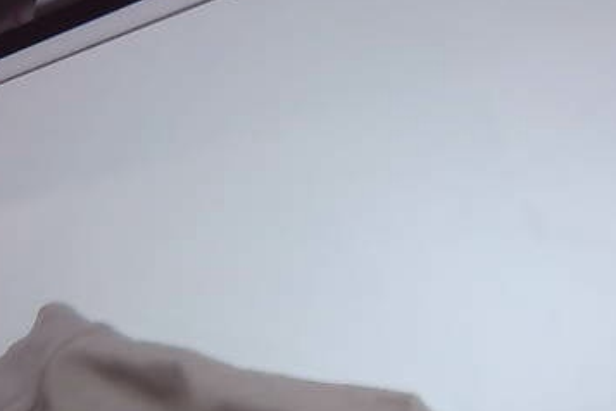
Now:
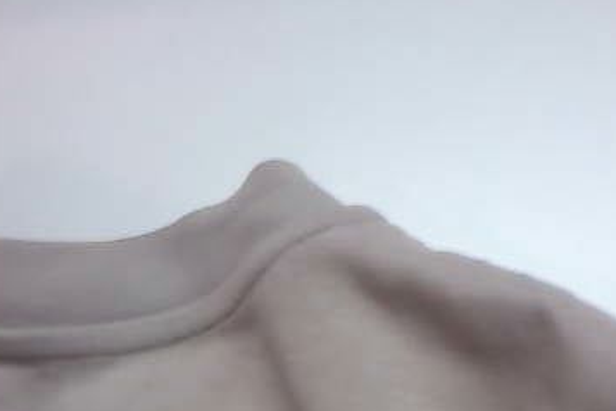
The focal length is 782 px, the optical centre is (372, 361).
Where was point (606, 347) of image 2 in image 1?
[213, 389]
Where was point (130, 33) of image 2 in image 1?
out of view
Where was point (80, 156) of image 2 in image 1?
out of view
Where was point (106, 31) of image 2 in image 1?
out of view
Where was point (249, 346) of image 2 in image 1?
out of view
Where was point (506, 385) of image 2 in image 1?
out of view
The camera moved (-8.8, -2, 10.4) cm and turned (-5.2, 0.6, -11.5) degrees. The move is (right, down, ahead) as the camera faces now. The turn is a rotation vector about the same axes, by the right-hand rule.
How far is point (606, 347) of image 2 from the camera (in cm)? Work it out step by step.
Match in image 1: (213, 389)
Lens distortion: small
Corrected for the turn = (213, 389) rotated by (5.2, -0.6, 11.5) degrees = (209, 285)
Parallax in x = 209 - 606 = -397 px
Pixels from centre = 209 - 372 = -163 px
Depth = (focal length * move right - pixels from centre * move ahead) / parallax = (782 * (-8.8) - (-163) * 10.4) / (-397) = (-6881.6 - (-1695.2)) / (-397) = -5186.4 / (-397) = 13.1 cm
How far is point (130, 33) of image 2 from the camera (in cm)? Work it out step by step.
Match in image 1: out of view, so can't triangulate
Depth by eye: about 21.8 cm
